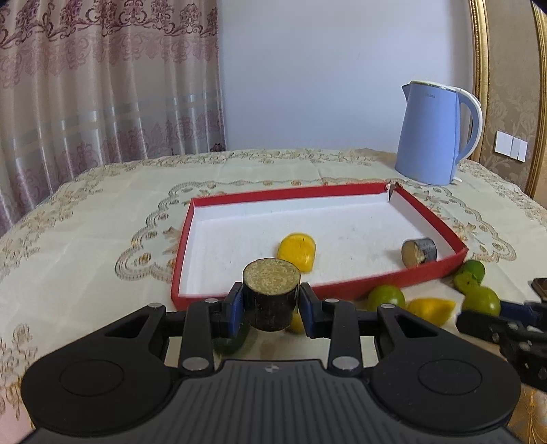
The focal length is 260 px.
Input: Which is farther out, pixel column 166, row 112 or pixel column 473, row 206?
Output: pixel column 166, row 112
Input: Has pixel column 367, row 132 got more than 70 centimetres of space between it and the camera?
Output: yes
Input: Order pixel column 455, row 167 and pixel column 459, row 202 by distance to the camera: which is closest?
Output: pixel column 459, row 202
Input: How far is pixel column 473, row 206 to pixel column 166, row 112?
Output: 117.9 centimetres
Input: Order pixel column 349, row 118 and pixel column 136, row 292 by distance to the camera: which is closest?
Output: pixel column 136, row 292
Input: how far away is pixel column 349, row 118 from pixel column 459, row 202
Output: 86.7 centimetres
